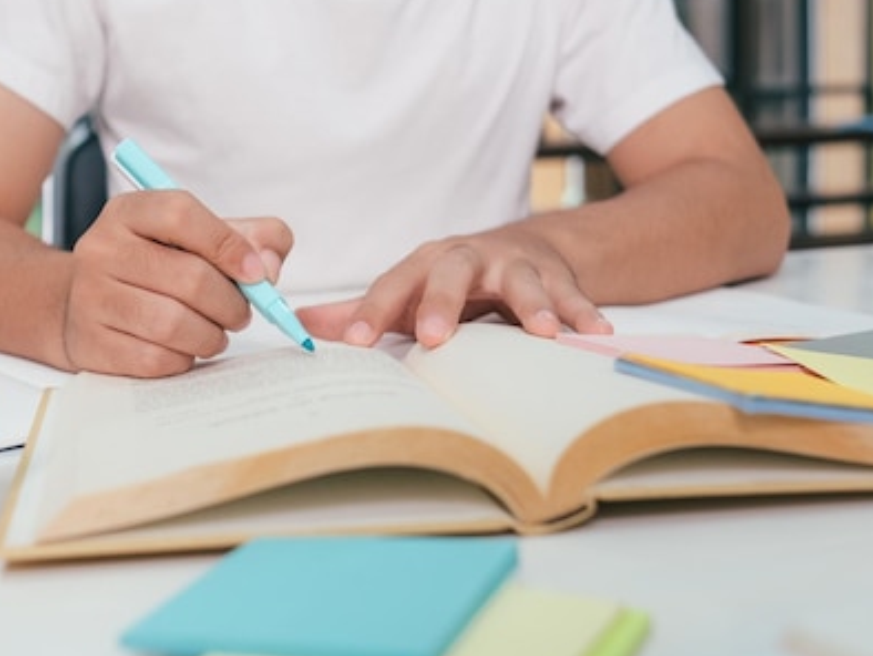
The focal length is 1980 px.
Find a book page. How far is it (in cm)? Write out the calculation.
Pixel: (213, 419)
Opposite edges: (32, 459), (422, 384)
Span in the image = √((422 − 32)² + (459 − 384)²) = 397 px
True span ≈ 15.3 cm
Distance from the camera = focal length × true span ÷ span in the image = 1980 × 15.3 ÷ 397 = 76.3 cm
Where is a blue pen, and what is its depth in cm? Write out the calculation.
Pixel: (251, 291)
Opposite edges: (120, 145), (313, 351)
Span in the image = √((313 − 120)² + (351 − 145)²) = 282 px
True span ≈ 13.1 cm
Distance from the camera = focal length × true span ÷ span in the image = 1980 × 13.1 ÷ 282 = 92.0 cm
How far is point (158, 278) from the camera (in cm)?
88.7
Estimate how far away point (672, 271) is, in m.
1.121
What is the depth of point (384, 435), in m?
0.714
